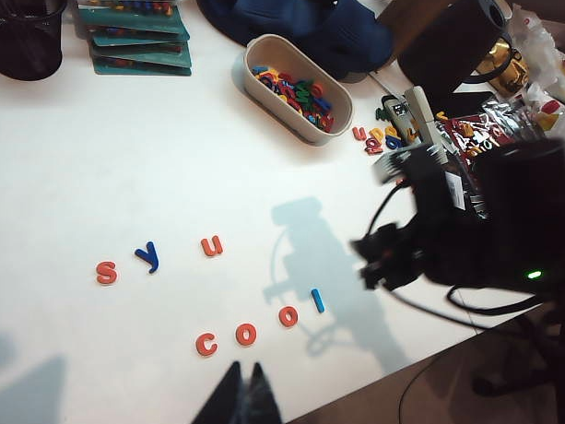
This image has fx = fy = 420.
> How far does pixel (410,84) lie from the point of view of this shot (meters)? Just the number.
0.847
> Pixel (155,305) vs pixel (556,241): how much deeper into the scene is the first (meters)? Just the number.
0.194
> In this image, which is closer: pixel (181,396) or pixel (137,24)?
pixel (181,396)
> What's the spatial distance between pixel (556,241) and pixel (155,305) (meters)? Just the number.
0.386
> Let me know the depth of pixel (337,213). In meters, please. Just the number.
0.636
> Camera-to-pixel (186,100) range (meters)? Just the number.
0.593
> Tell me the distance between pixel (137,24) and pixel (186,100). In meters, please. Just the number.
0.112
